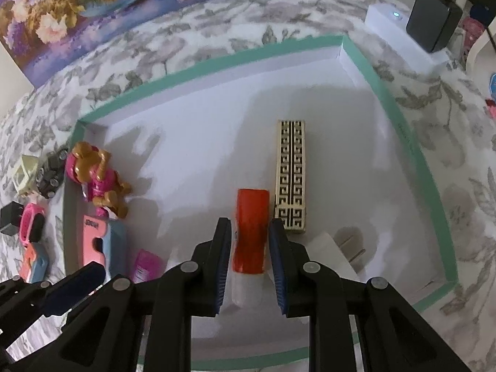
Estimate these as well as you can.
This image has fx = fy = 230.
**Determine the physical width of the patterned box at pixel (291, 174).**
1.9 centimeters wide.

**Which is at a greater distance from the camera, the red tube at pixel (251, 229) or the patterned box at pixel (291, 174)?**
The patterned box is deeper.

